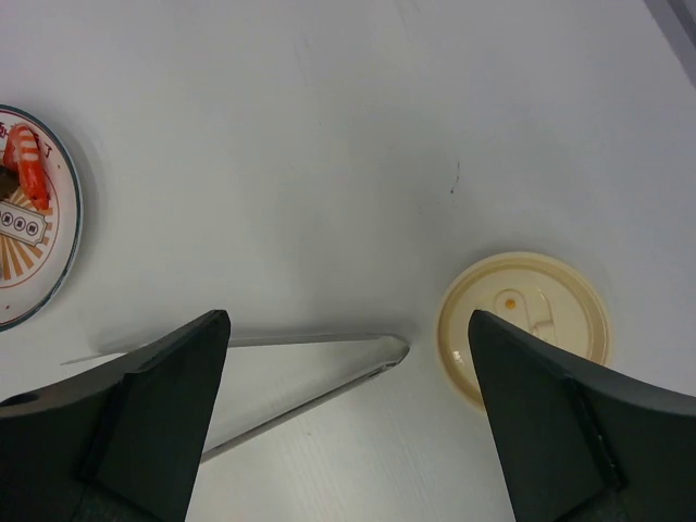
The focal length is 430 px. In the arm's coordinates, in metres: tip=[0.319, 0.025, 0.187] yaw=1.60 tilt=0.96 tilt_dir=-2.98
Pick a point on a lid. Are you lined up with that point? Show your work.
Lid: pixel (533, 290)
Where the gripper would land if it went straight down: (397, 308)
Gap right in the image: about 0.096 m
Gap up in the image: about 0.012 m
Image right, in the arm's axes = (cos(yaw), sin(yaw)) = (cos(1.60), sin(1.60)) = (-0.029, 1.000)
Image up, in the arm's axes = (-sin(yaw), cos(yaw)) = (-1.000, -0.029)
Move = gap right * image right + gap up * image up = 0.096 * (-0.029, 1.000) + 0.012 * (-1.000, -0.029) = (-0.015, 0.096) m
Goal = tip + move = (0.319, 0.025) + (-0.015, 0.096) = (0.304, 0.121) m
Length of the move = sqrt((-0.015)^2 + 0.096^2) = 0.097 m
Lined up (within 0.02 m)? 0.097 >= 0.02, so no
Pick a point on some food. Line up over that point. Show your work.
Food: pixel (20, 158)
Where the gripper would land if it went straight down: (397, 308)
Gap right in the image: about -0.312 m
Gap up in the image: about 0.129 m
Image right, in the arm's axes = (cos(yaw), sin(yaw)) = (cos(1.60), sin(1.60)) = (-0.029, 1.000)
Image up, in the arm's axes = (-sin(yaw), cos(yaw)) = (-1.000, -0.029)
Move = gap right * image right + gap up * image up = -0.312 * (-0.029, 1.000) + 0.129 * (-1.000, -0.029) = (-0.120, -0.316) m
Goal = tip + move = (0.319, 0.025) + (-0.120, -0.316) = (0.199, -0.291) m
Length of the move = sqrt((-0.120)^2 + (-0.316)^2) = 0.338 m
Already lined up (within 0.02 m)? 0.338 >= 0.02, so no
